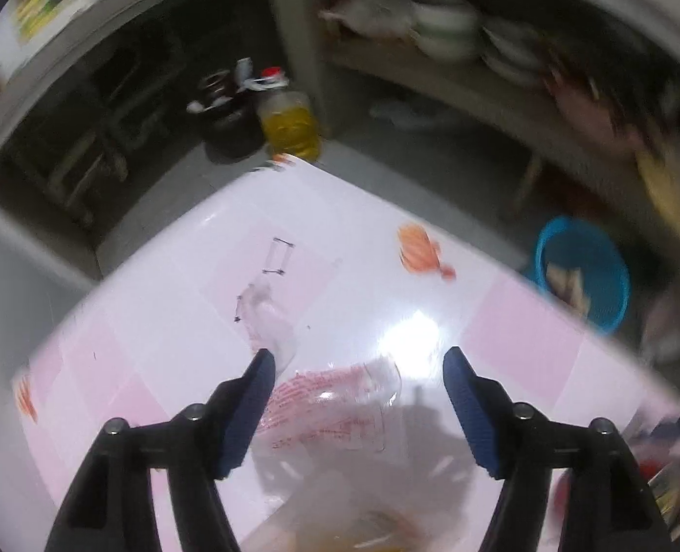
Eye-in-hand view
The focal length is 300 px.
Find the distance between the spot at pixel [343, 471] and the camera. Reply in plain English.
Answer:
The spot at pixel [343, 471] appears at a camera distance of 7.0 inches.
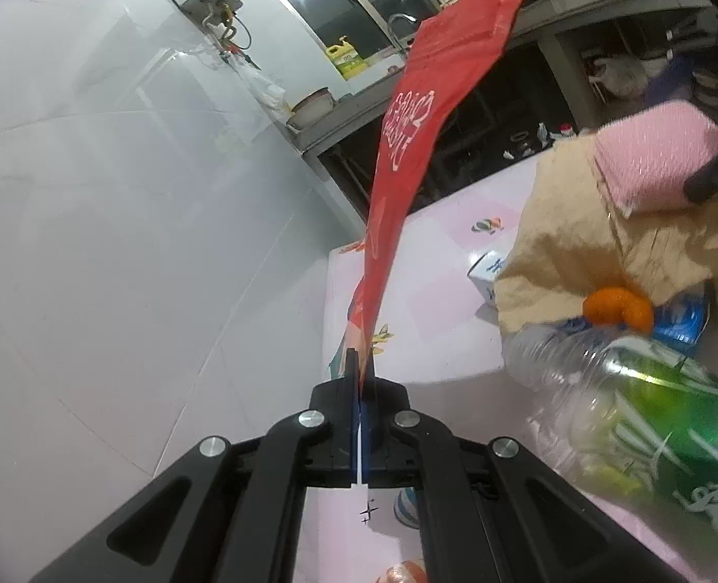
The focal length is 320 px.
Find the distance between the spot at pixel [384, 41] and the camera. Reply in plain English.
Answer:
The spot at pixel [384, 41] appears at a camera distance of 53.8 inches.
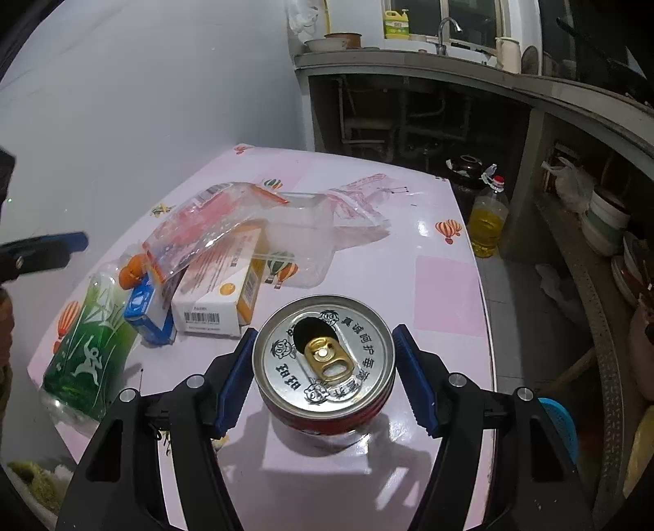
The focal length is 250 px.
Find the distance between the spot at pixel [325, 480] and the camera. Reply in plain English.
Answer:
The spot at pixel [325, 480] appears at a camera distance of 4.8 inches.
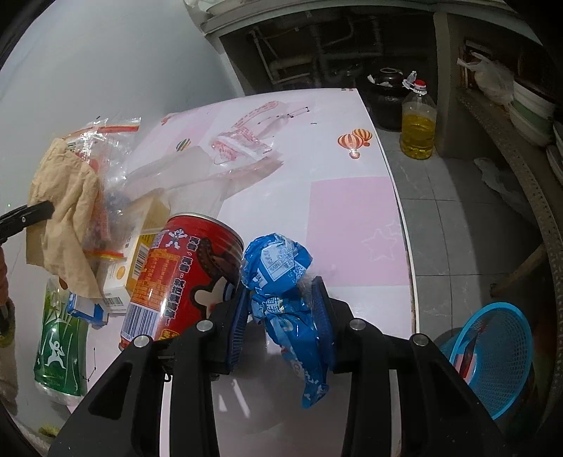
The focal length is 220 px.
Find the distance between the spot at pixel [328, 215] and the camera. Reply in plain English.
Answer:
The spot at pixel [328, 215] appears at a camera distance of 6.6 inches.
